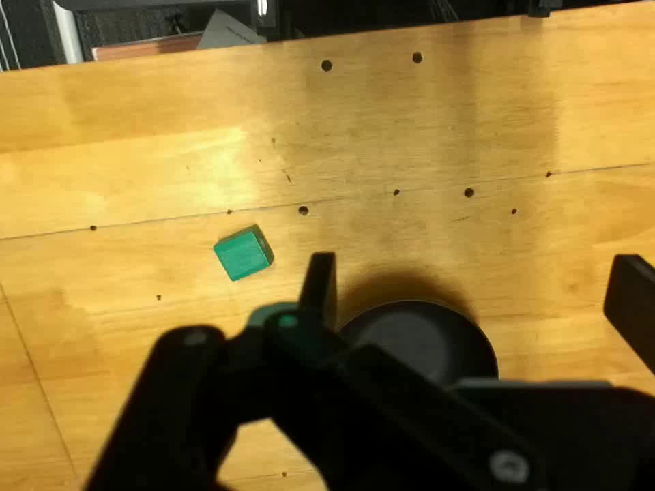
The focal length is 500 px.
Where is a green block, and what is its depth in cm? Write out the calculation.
Pixel: (243, 253)
Edges: (222, 264), (267, 242)
Span in the image = √((267 - 222)² + (264 - 242)²) = 50 px
Actual span ≈ 4.7 cm
Depth = focal length · actual span / span in the image = 500 · 4.7 / 50 = 47.0 cm
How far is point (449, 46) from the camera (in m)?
0.454
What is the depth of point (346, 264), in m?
0.495
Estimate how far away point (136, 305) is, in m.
0.500
